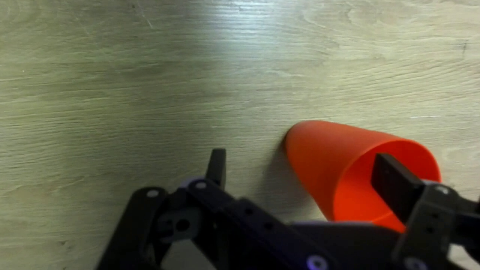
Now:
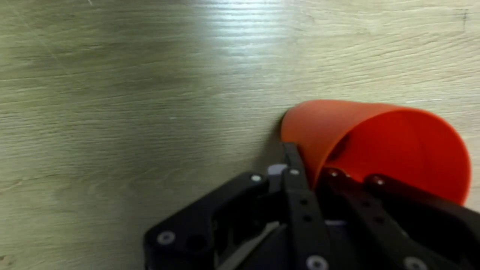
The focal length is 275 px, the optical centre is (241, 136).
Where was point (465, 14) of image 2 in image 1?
[465, 44]
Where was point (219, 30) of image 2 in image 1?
[258, 52]
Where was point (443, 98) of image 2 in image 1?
[441, 114]
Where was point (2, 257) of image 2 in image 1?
[63, 242]
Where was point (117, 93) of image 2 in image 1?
[169, 104]
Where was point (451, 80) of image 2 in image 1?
[449, 100]
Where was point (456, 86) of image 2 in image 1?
[453, 105]
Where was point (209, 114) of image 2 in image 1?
[244, 124]
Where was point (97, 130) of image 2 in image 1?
[150, 135]
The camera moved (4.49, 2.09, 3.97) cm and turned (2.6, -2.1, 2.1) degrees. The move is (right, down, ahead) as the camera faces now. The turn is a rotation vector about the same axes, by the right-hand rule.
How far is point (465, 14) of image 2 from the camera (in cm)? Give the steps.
In image 1: (465, 44)
Lens distortion: small
With the camera's turn undone = (465, 44) rotated by (-2.6, 2.1, -2.1) degrees = (475, 47)
Shift in y = 47 − 14 = 33 px
Pixels from centre = 47 − 136 = -89 px
Depth = (focal length × move down − pixels from centre × move ahead) ÷ shift = (275 × 2.09 − (-89) × 3.97) ÷ 33 = (574.75 − (-353.33)) ÷ 33 = 928.08 ÷ 33 = 28.1 cm
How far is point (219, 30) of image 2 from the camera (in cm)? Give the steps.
In image 1: (258, 52)
Lens distortion: small
With the camera's turn undone = (258, 52) rotated by (-2.6, 2.1, -2.1) degrees = (265, 65)
Shift in x = 265 − 219 = 46 px
Pixels from centre = 265 − 241 = 24 px
Depth = (focal length × move right − pixels from centre × move ahead) ÷ shift = (275 × 4.49 − 24 × 3.97) ÷ 46 = (1234.75 − 95.28) ÷ 46 = 1139.47 ÷ 46 = 24.8 cm
